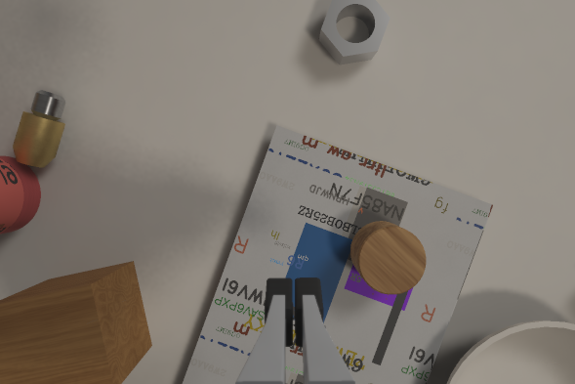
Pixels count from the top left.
### Find how much the cube at [68, 337] is above or below the end effector axis, per the wrist camera.
[A] up by 5 centimeters [B] down by 5 centimeters
[B]

### In which lateral direction, left or right, does the bowl at [529, 372] sit relative to the gripper?
[A] right [B] left
[A]

### What is the remaining forward travel for the fingers to reach the bowl at [529, 372]?
[A] 22 centimeters [B] 11 centimeters [C] 42 centimeters [D] 6 centimeters
[D]

### pointing line of jaws within 1 centimeter of the book at [315, 239]
[A] Yes [B] No
[B]

### Current distance from fingertips to the cylinder at [388, 257]?
[A] 4 centimeters [B] 7 centimeters [C] 5 centimeters [D] 3 centimeters
[B]

### Move the end effector until it points at the nut at [358, 10] — how far in each direction, sideways and vertical?
[A] left by 4 centimeters and down by 9 centimeters [B] right by 4 centimeters and down by 9 centimeters [C] left by 4 centimeters and up by 9 centimeters [D] right by 4 centimeters and up by 9 centimeters
[D]

### do i go right to grab the cube at [68, 337]?
[A] No [B] Yes
[A]

### What translation of the gripper, in its own frame, lands the fingertips on the surface at [478, 63]?
[A] left by 11 centimeters, down by 6 centimeters and forward by 13 centimeters [B] left by 11 centimeters, up by 6 centimeters and forward by 13 centimeters [C] right by 11 centimeters, up by 6 centimeters and forward by 13 centimeters [D] right by 11 centimeters, down by 6 centimeters and forward by 13 centimeters
[C]

